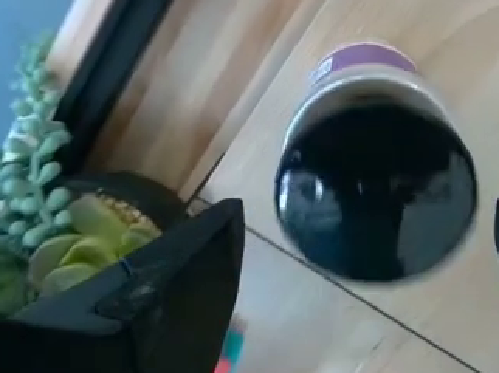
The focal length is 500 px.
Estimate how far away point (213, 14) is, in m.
0.256
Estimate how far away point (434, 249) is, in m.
0.108
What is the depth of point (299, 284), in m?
0.295
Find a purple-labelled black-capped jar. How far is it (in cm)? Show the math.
Pixel: (374, 174)
Edge pixels: (282, 227), (447, 117)
Size in pixels = sqrt((447 - 282)**2 + (227 - 117)**2) = 198 px
Physical size ~ 4.3 cm
Depth = focal length * physical size / size in pixels = 500 * 4.3 / 198 = 10.9 cm
